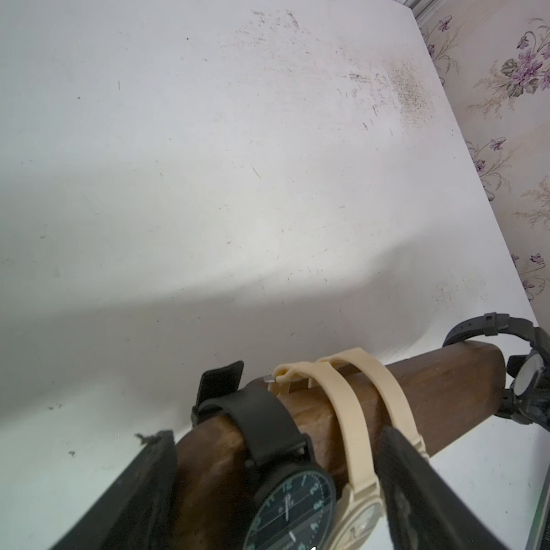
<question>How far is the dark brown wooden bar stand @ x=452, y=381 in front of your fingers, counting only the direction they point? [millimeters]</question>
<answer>Close to 74 millimeters.</answer>
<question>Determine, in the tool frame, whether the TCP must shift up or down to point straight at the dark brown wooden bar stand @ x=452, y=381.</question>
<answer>Move the gripper down.</answer>
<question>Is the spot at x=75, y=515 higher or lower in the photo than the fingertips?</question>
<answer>The spot at x=75, y=515 is lower in the photo.</answer>
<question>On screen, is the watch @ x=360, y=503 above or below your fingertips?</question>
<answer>In the image, the watch @ x=360, y=503 is below the fingertips.</answer>
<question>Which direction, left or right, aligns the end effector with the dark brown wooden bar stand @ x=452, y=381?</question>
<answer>Right!</answer>
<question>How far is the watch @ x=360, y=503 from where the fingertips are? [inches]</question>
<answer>1.6 inches from the fingertips.</answer>
